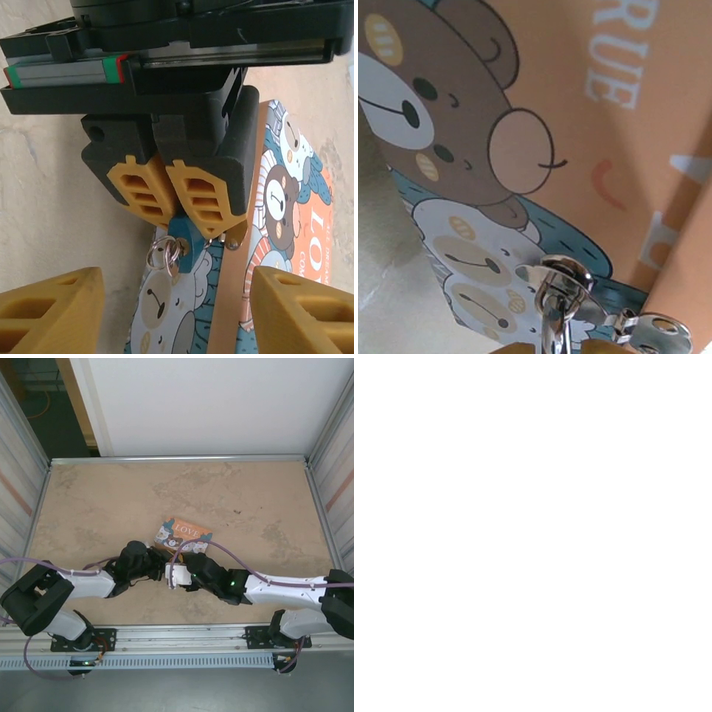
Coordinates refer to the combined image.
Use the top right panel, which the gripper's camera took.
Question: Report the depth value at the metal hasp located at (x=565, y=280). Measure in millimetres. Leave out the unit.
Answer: 90

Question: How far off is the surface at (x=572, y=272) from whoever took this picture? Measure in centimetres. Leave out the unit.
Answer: 9.2

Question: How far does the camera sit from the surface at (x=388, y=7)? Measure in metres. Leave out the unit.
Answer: 0.064

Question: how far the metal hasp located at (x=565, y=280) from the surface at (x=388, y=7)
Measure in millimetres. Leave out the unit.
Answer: 56

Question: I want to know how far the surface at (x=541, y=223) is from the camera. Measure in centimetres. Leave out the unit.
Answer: 8.5

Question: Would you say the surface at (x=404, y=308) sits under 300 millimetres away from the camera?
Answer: yes

